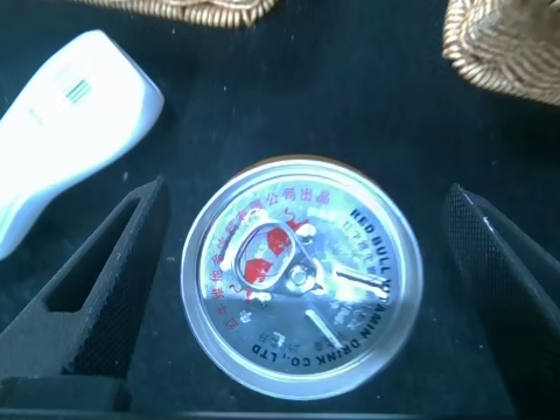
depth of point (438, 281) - 6.9 inches
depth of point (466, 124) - 6.8 inches
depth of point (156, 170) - 7.2 inches
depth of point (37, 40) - 7.3 inches
